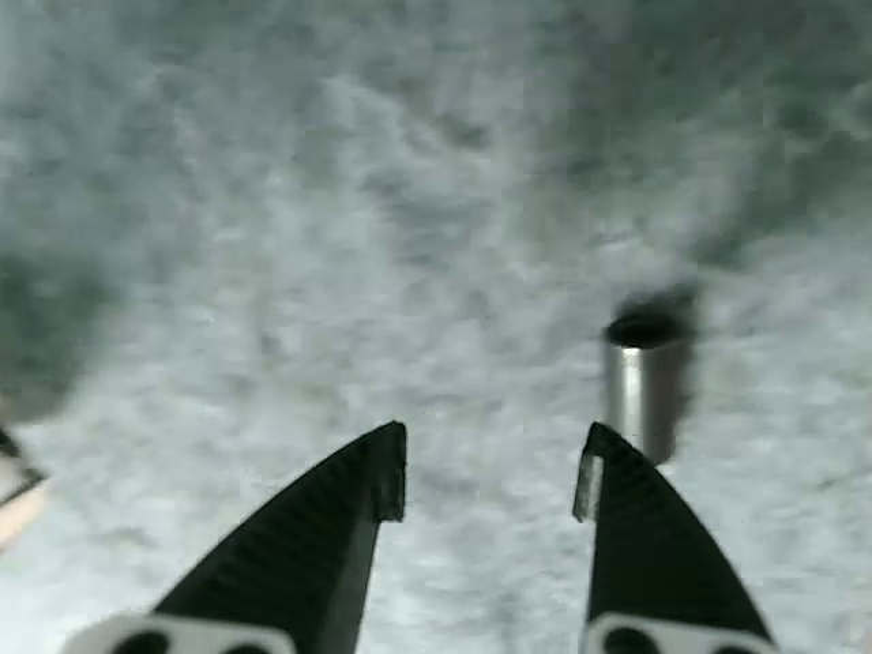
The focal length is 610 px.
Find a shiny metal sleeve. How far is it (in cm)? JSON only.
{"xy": [646, 346], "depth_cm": 14.5}
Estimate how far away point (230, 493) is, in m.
0.195
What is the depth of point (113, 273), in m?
0.166
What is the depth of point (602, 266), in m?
0.148
